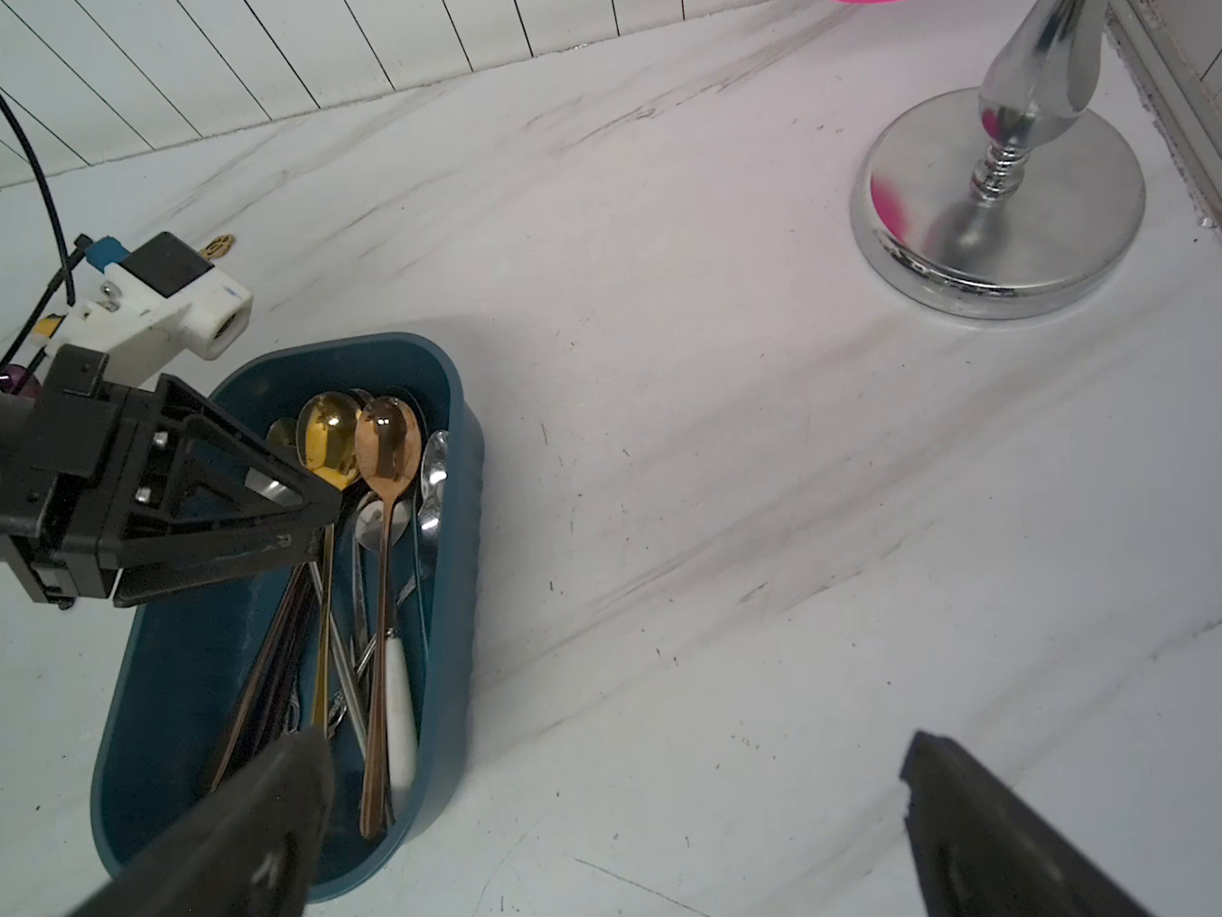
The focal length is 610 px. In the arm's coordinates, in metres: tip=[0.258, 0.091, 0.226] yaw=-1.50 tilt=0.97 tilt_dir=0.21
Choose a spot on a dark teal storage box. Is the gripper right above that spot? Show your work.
Dark teal storage box: at (457, 613)
Spot straight below the gripper: (706, 770)
Gap right in the image ≈ -0.120 m
Gap up in the image ≈ 0.064 m
Image right, in the arm's axes = (cos(yaw), sin(yaw)) = (cos(-1.50), sin(-1.50)) = (0.071, -0.997)
Image up, in the arm's axes = (-sin(yaw), cos(yaw)) = (0.997, 0.071)
Move = gap right * image right + gap up * image up = -0.120 * (0.071, -0.997) + 0.064 * (0.997, 0.071) = (0.055, 0.124) m
Goal = tip + move = (0.258, 0.091) + (0.055, 0.124) = (0.313, 0.215) m
Distance to move = sqrt(0.055^2 + 0.124^2) = 0.136 m
Lined up (within 0.02 m)? 0.136 >= 0.02, so no
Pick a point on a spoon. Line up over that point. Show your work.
Spoon: at (396, 680)
Spot straight below the gripper: (706, 770)
Gap right in the image ≈ -0.156 m
Gap up in the image ≈ 0.036 m
Image right, in the arm's axes = (cos(yaw), sin(yaw)) = (cos(-1.50), sin(-1.50)) = (0.071, -0.997)
Image up, in the arm's axes = (-sin(yaw), cos(yaw)) = (0.997, 0.071)
Move = gap right * image right + gap up * image up = -0.156 * (0.071, -0.997) + 0.036 * (0.997, 0.071) = (0.025, 0.158) m
Goal = tip + move = (0.258, 0.091) + (0.025, 0.158) = (0.283, 0.249) m
Distance to move = sqrt(0.025^2 + 0.158^2) = 0.160 m
Lined up to begin with (within 0.02 m)? 0.160 >= 0.02, so no
